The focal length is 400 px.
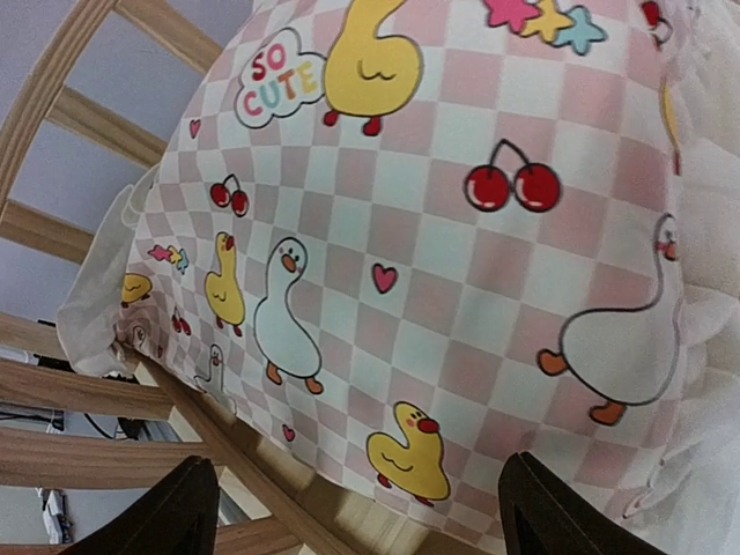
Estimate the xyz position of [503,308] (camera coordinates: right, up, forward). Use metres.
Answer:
(0.039, -0.008, 0.106)

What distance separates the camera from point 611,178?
8.6 cm

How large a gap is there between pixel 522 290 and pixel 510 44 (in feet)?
0.227

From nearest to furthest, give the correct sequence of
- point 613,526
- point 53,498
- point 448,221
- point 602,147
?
point 613,526 → point 602,147 → point 448,221 → point 53,498

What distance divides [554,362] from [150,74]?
663mm

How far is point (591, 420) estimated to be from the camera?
9.5 cm

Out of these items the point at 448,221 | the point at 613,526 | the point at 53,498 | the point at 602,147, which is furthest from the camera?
the point at 53,498

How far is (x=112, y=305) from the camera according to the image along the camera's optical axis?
0.242 meters

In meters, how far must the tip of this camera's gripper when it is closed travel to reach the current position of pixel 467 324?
0.054

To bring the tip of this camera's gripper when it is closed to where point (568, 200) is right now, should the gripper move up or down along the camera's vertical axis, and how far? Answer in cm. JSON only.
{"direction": "up", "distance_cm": 7.2}

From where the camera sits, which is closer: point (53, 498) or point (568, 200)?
point (568, 200)

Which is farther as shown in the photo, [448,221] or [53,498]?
[53,498]

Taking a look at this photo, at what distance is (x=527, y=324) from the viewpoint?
10.3 cm

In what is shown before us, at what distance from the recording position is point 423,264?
11.9 cm

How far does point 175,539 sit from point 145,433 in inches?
19.13

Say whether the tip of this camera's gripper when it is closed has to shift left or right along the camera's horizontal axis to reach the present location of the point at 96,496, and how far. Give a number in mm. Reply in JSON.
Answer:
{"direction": "left", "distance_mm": 443}

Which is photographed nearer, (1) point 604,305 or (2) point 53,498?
(1) point 604,305

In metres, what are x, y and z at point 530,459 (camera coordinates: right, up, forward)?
(0.042, -0.045, 0.085)

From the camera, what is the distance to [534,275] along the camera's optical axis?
3.93 inches

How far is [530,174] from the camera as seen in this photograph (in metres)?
0.096

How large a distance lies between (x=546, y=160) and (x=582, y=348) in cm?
5.1

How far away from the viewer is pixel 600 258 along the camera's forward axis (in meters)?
0.090

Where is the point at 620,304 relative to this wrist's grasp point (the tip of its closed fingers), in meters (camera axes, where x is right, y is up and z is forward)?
(0.068, 0.045, -0.005)

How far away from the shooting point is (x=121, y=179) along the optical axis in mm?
561

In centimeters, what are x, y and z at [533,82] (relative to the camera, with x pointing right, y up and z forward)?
(4.6, 5.2, 9.1)

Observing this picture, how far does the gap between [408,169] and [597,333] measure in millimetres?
71

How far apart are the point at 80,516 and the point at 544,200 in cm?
83.9
